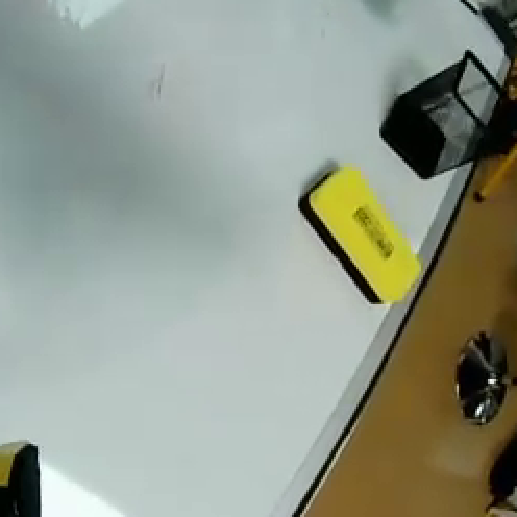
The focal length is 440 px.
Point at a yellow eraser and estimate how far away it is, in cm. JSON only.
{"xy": [340, 207], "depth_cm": 32.6}
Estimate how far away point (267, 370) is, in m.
0.30
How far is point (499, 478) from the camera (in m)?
1.57
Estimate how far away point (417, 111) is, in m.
0.38
